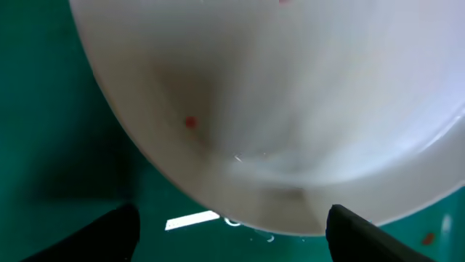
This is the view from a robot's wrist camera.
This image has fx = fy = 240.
In the end effector's own frame, reaching the plate seen at (291, 86) takes a move of 2.7 cm to the right, 4.4 cm up and 3.2 cm forward.
